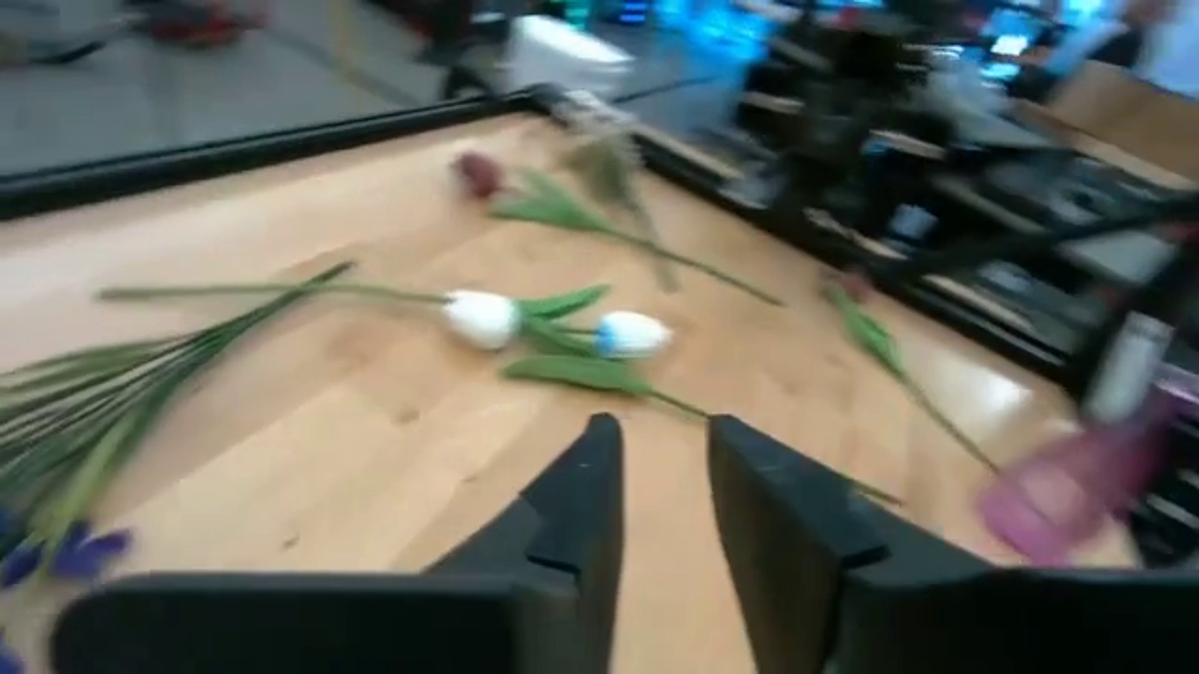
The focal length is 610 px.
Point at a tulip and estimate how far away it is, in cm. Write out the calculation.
Position in the image: (480, 311)
Opposite edges: (444, 306), (518, 331)
Apparent span = √((518 − 444)² + (331 − 306)²) = 78 px
True span ≈ 4.9 cm
Distance = focal length × true span ÷ apparent span = 610 × 4.9 ÷ 78 = 38.3 cm
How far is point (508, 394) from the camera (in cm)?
37.3
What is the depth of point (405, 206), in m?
0.496
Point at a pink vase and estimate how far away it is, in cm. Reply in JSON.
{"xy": [1076, 485], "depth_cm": 39.5}
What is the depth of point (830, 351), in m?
0.580
